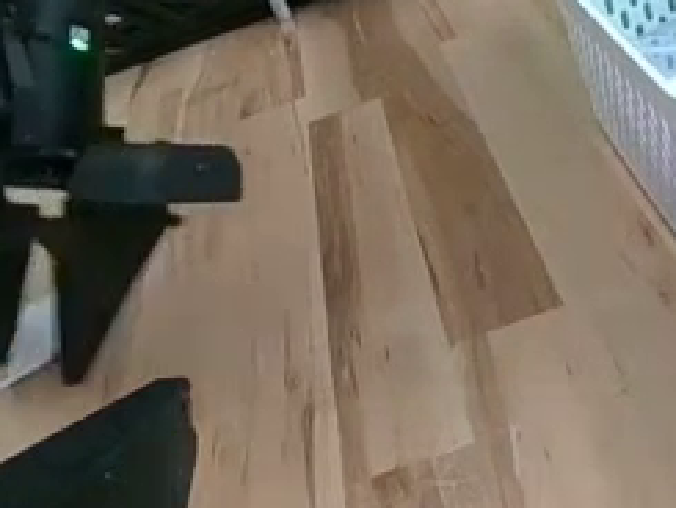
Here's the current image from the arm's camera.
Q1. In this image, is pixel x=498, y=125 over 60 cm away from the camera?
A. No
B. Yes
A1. A. No

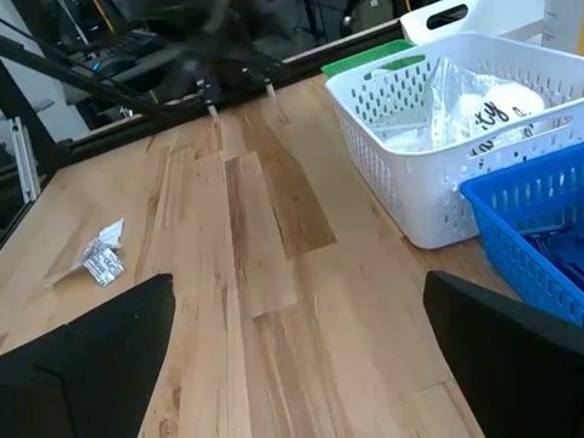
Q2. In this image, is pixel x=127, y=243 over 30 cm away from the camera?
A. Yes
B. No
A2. A. Yes

